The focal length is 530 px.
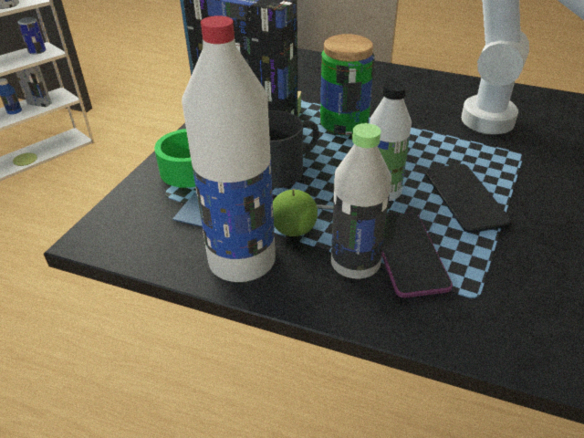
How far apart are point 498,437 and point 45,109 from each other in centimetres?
201.3

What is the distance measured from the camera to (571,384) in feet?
1.81

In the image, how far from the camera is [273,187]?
0.82m

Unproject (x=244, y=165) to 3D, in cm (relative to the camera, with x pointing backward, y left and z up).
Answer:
(-56.7, 5.0, 5.6)

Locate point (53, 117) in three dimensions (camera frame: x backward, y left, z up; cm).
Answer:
(-257.8, 111.9, 47.9)

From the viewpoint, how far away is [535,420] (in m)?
1.35

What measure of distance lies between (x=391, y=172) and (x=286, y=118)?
0.19 metres

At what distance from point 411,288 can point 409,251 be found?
6.7 centimetres

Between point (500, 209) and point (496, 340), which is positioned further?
point (500, 209)

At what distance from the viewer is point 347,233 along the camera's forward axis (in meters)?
0.63

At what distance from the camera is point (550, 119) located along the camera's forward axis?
3.210 ft

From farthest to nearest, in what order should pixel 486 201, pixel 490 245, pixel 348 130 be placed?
pixel 348 130 → pixel 486 201 → pixel 490 245

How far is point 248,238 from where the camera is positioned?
2.076 feet

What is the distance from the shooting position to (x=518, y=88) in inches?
42.37

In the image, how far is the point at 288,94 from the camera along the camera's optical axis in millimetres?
882

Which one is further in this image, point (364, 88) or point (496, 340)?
point (364, 88)

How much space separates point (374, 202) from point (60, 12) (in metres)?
2.20
